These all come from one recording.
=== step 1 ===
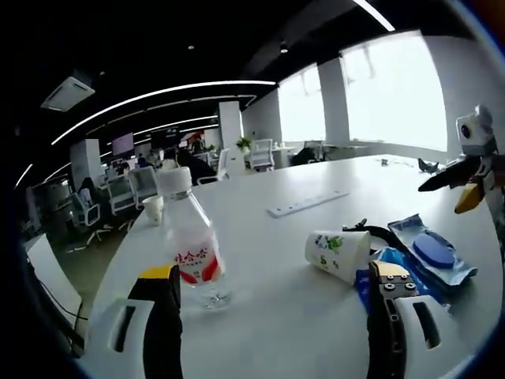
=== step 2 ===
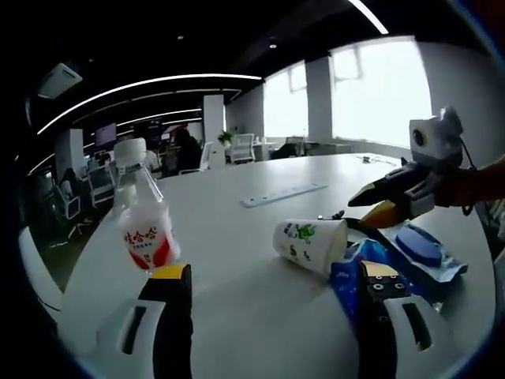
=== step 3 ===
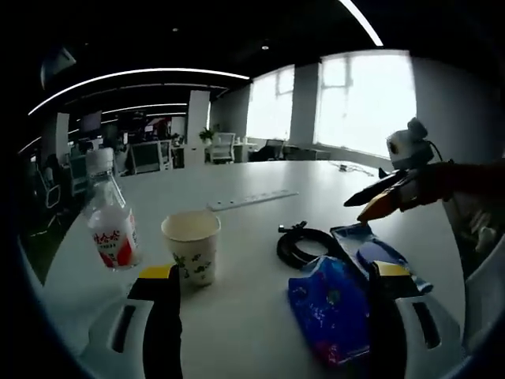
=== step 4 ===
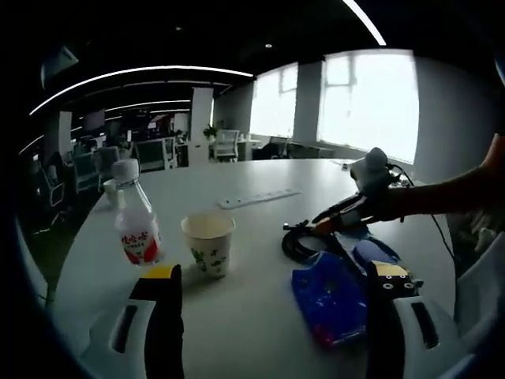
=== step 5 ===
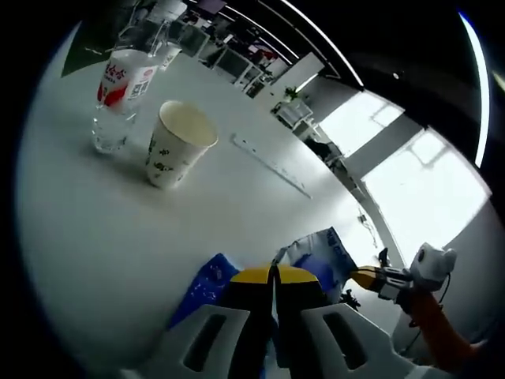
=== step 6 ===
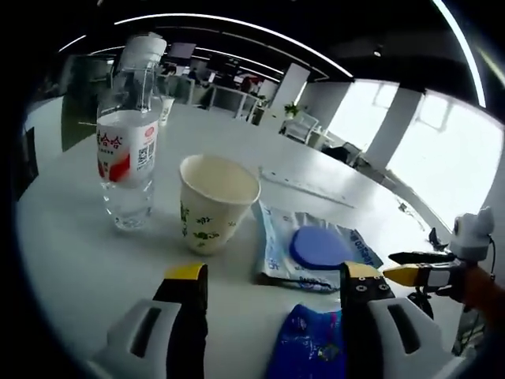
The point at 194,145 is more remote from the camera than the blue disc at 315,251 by 14 centimetres.
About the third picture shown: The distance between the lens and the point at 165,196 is 45 centimetres.
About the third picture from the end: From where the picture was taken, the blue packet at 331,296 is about 18 centimetres away.
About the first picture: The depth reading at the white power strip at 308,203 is 48 centimetres.
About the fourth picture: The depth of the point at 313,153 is 249 centimetres.
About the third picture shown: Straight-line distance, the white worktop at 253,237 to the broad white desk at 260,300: 14 centimetres.
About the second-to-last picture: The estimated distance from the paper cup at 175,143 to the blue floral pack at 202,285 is 13 centimetres.
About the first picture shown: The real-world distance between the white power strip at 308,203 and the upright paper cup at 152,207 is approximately 46 centimetres.
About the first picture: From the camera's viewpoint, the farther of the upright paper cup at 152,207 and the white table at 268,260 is the upright paper cup.
